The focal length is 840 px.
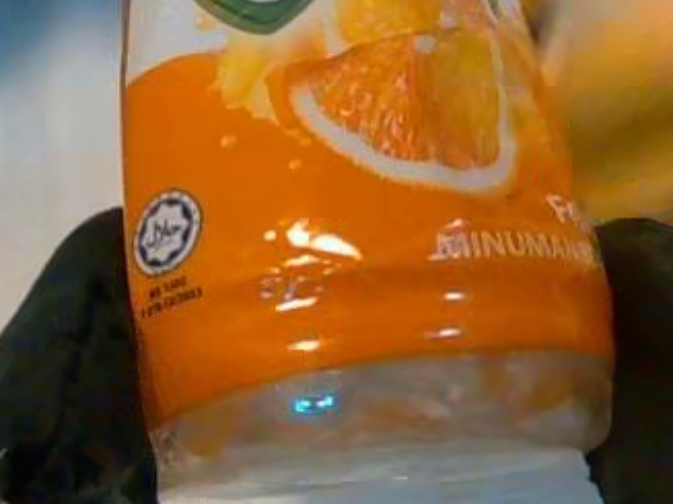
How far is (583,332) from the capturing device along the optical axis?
7.6 centimetres

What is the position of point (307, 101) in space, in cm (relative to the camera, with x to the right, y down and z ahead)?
(-0.3, -1.4, 7.6)

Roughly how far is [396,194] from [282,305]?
0.014m

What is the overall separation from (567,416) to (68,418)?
0.141 feet

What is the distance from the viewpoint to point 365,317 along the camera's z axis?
69 mm

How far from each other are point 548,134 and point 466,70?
0.011 metres

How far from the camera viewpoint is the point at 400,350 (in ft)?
0.224

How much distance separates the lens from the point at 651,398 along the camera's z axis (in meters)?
0.077

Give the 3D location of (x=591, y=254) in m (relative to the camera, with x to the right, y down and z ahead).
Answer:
(0.024, 0.000, 0.081)

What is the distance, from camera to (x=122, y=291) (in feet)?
0.260

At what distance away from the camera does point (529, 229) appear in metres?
0.075

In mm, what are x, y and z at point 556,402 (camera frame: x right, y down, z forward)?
(19, 13, 75)

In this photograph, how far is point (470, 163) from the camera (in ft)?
0.247

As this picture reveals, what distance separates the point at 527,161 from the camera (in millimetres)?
79

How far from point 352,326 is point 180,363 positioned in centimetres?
1.6

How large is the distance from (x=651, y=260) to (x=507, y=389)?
0.065ft

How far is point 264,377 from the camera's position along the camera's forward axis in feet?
0.226
